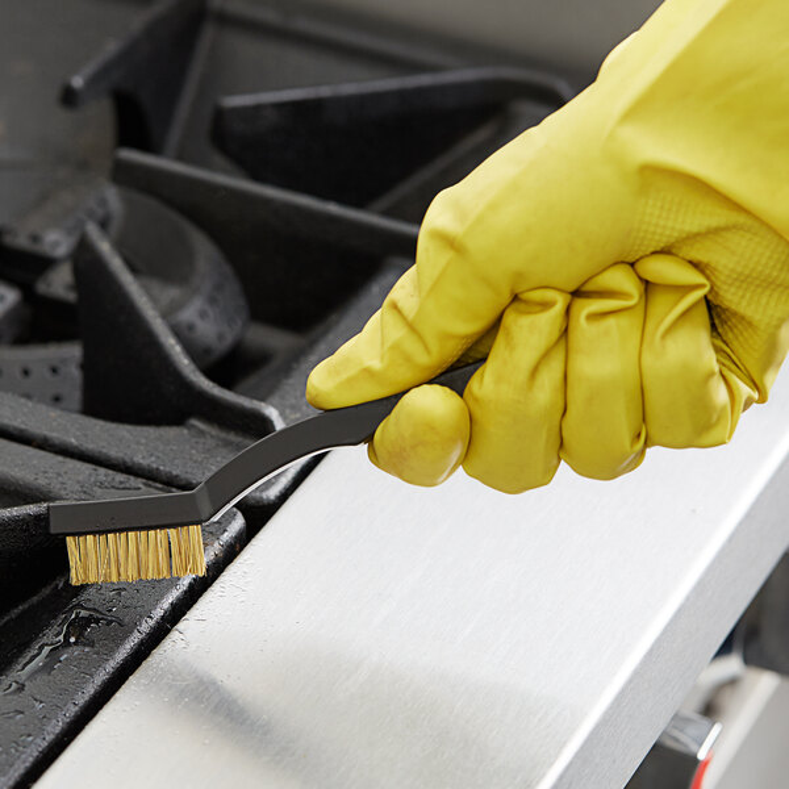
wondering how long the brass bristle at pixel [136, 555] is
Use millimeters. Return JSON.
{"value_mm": 34}
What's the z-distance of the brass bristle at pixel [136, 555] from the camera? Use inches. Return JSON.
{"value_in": 17.4}
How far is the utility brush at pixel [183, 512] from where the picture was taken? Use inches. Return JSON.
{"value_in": 17.3}
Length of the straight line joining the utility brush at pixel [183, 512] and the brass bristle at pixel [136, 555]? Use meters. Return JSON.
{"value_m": 0.017}
